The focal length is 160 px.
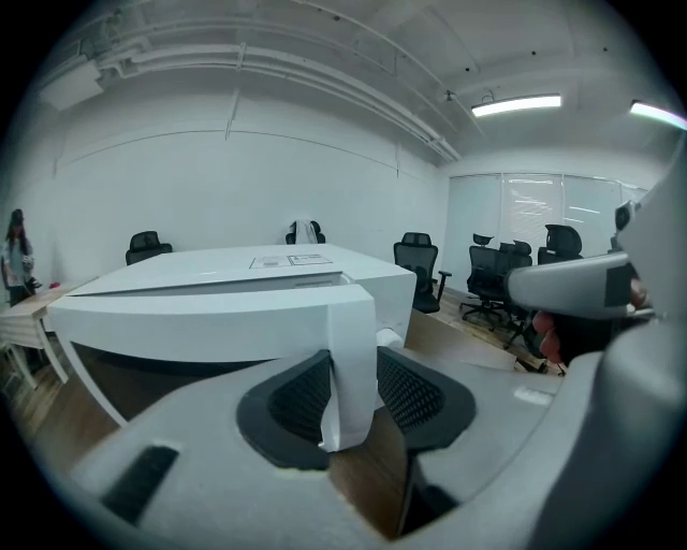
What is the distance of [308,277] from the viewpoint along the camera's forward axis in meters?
0.154

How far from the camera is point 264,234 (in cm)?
160.8

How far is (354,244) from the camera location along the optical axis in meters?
2.239

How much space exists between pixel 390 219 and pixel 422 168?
4.591 ft

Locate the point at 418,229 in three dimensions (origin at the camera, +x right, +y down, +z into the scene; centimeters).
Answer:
(133.8, -83.0, 288.8)

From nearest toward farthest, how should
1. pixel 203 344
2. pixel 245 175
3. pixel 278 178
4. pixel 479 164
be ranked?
pixel 203 344 < pixel 245 175 < pixel 278 178 < pixel 479 164

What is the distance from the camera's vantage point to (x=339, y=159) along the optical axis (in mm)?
1825

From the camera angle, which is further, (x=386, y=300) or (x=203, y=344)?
(x=386, y=300)

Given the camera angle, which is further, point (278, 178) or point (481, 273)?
point (481, 273)

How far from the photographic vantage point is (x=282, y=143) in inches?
56.86

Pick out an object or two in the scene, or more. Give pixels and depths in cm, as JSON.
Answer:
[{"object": "microwave door", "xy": [205, 323], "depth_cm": 7.1}]

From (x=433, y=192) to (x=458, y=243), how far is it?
1.167 meters

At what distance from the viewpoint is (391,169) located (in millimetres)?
2273

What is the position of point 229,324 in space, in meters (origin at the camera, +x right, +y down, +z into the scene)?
(-0.064, 0.028, 0.074)

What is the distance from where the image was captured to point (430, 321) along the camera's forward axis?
52.8 cm

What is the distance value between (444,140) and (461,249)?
80.10 inches

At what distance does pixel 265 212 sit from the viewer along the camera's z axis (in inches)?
61.35

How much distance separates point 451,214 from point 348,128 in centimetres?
253.7
